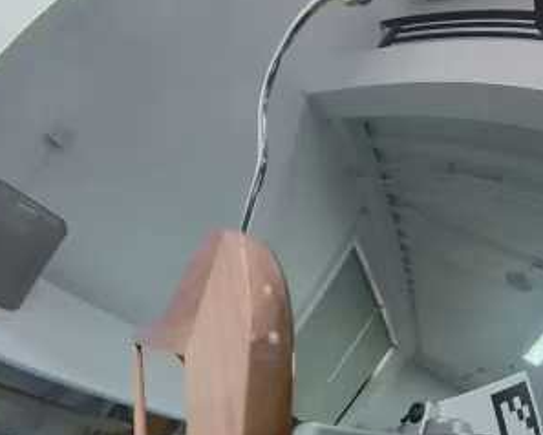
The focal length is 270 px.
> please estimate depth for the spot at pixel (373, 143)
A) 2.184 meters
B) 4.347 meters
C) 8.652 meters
A
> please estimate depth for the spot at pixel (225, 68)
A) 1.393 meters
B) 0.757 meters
A
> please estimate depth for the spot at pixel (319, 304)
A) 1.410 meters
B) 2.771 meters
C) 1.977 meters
B
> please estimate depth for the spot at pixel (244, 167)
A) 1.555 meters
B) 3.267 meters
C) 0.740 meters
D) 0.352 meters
A
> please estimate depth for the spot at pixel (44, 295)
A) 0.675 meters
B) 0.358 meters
A
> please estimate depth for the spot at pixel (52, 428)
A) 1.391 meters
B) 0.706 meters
B
